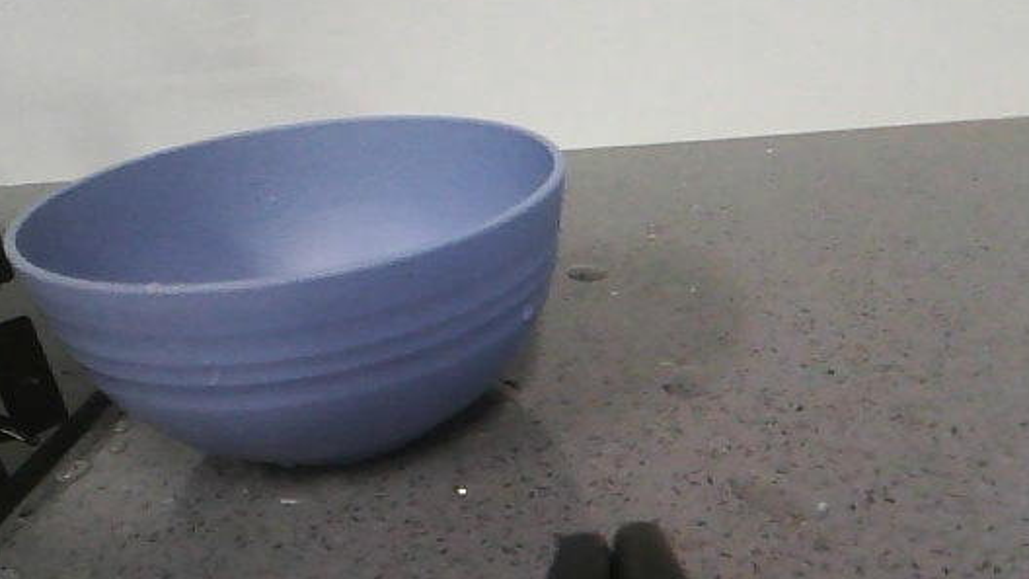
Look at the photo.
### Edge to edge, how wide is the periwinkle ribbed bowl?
It measures about 4.8 in.

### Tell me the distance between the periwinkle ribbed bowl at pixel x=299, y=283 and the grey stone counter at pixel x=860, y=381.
It's about 6.8 in.

